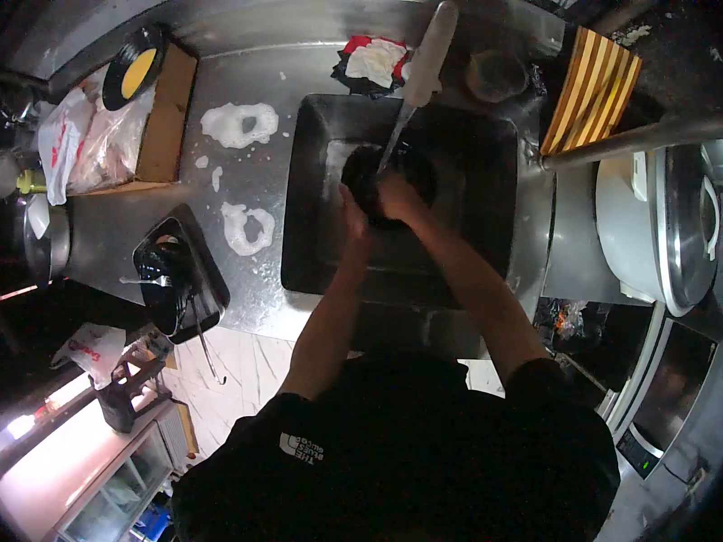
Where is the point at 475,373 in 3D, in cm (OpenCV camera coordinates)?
(25.1, 22.7, 54.3)

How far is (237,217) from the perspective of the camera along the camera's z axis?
1.682ft

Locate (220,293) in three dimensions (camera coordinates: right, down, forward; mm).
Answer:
(-299, 50, 535)

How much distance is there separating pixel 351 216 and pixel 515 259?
0.348m

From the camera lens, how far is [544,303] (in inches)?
33.59

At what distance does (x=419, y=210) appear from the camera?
501mm

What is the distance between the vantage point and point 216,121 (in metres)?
0.472

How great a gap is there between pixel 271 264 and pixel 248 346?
43.67 inches

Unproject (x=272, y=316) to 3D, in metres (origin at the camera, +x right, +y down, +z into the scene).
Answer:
(-0.184, 0.095, 0.548)

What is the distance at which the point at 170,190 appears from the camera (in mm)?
506

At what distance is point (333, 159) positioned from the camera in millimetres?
805

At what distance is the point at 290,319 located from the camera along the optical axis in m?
0.549

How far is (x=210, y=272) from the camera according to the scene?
52.6 centimetres

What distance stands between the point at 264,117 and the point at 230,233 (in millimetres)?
249

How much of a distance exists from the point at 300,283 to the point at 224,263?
325 millimetres

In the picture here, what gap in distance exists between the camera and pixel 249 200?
508 millimetres
